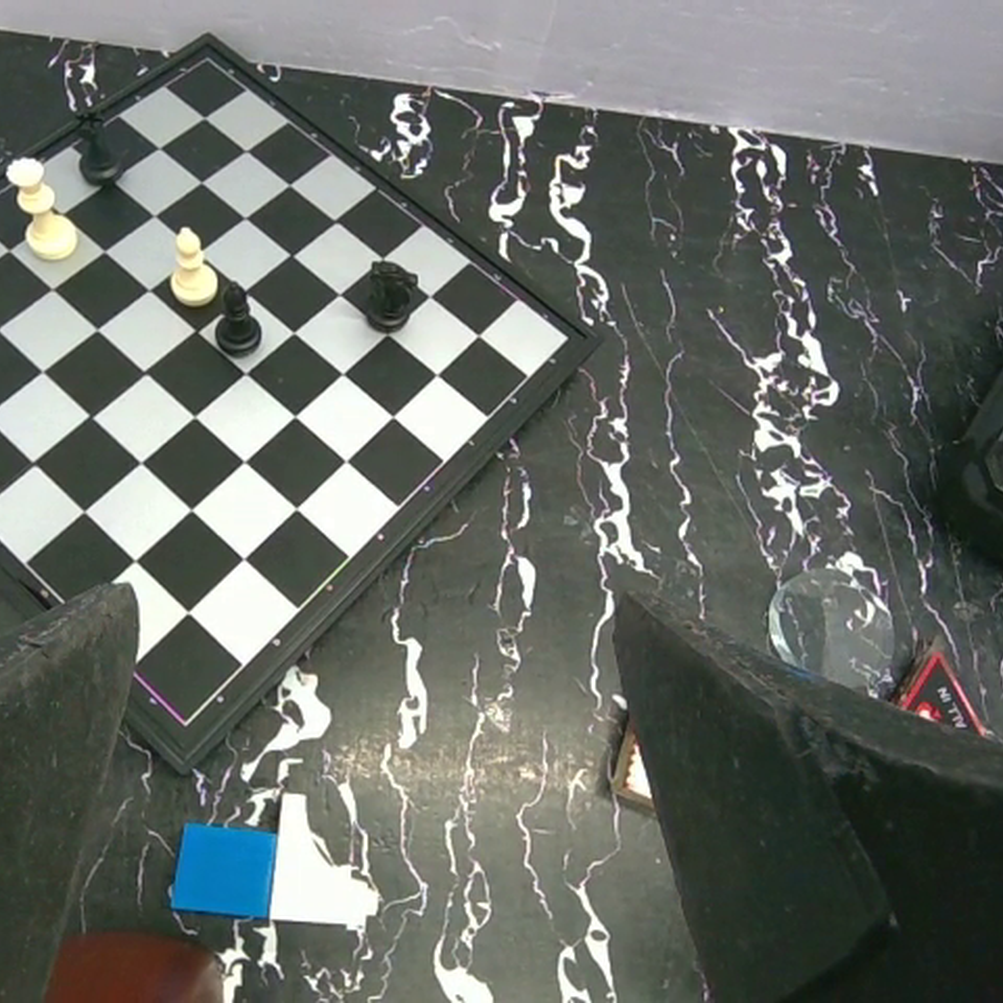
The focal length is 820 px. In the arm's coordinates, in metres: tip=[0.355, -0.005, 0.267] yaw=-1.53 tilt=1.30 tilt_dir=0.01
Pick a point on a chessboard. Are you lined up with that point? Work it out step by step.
Chessboard: at (63, 408)
Where the gripper would land, going straight down: (318, 768)
Error right in the image ≈ -0.134 m
Error up in the image ≈ 0.167 m
Image right, in the arm's axes = (cos(yaw), sin(yaw)) = (cos(-1.53), sin(-1.53)) = (0.041, -0.999)
Image up, in the arm's axes = (-sin(yaw), cos(yaw)) = (0.999, 0.041)
Move = error right × image right + error up × image up = -0.134 × (0.041, -0.999) + 0.167 × (0.999, 0.041) = (0.161, 0.141) m
Goal = tip + move = (0.355, -0.005) + (0.161, 0.141) = (0.516, 0.136) m
Length of the move = √(0.161² + 0.141²) = 0.214 m
Lined up (within 0.02 m)? 0.214 ≥ 0.02, so no
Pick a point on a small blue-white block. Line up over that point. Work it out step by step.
Small blue-white block: at (226, 866)
Where the gripper would land, going straight down: (318, 768)
Error right in the image ≈ -0.036 m
Error up in the image ≈ -0.042 m
Image right, in the arm's axes = (cos(yaw), sin(yaw)) = (cos(-1.53), sin(-1.53)) = (0.041, -0.999)
Image up, in the arm's axes = (-sin(yaw), cos(yaw)) = (0.999, 0.041)
Move = error right × image right + error up × image up = -0.036 × (0.041, -0.999) + (-0.042) × (0.999, 0.041) = (-0.043, 0.034) m
Goal = tip + move = (0.355, -0.005) + (-0.043, 0.034) = (0.312, 0.029) m
Length of the move = √((-0.043)² + 0.034²) = 0.055 m
Lined up before the move (within 0.02 m)? 0.055 ≥ 0.02, so no
